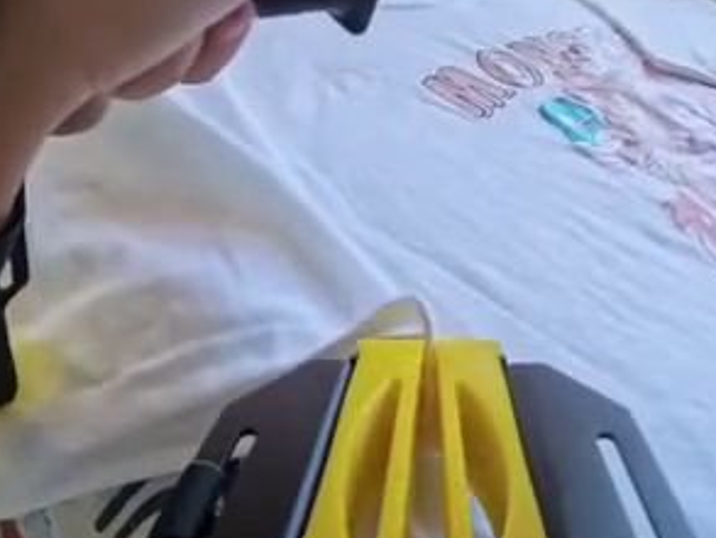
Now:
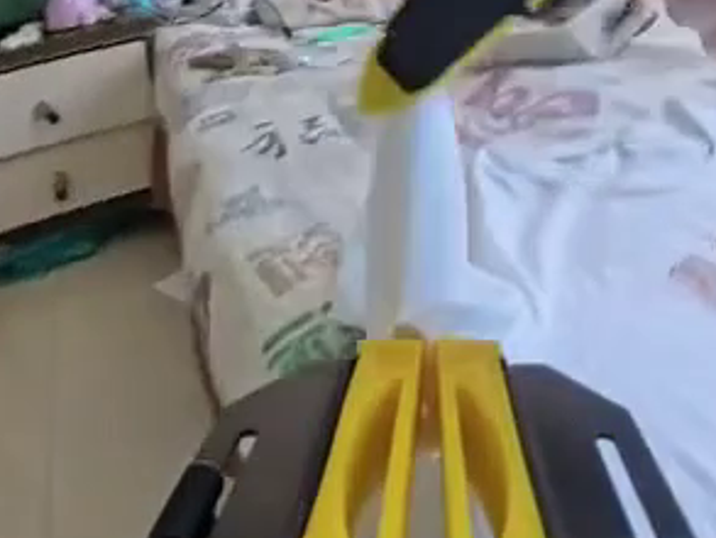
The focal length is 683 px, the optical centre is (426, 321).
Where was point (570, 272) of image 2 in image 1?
[310, 81]
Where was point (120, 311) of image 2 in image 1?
out of view
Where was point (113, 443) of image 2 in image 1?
out of view
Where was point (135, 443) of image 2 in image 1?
out of view
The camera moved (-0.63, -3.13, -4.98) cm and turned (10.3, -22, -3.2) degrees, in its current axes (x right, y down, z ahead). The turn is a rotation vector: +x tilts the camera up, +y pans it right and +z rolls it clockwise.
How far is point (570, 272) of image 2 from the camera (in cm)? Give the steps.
In image 1: (310, 81)
Lens distortion: too large to triangulate
Depth by eye ≈ 40.0 cm
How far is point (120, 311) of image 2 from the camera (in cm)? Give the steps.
In image 1: out of view, so can't triangulate
Depth by eye ≈ 128.6 cm
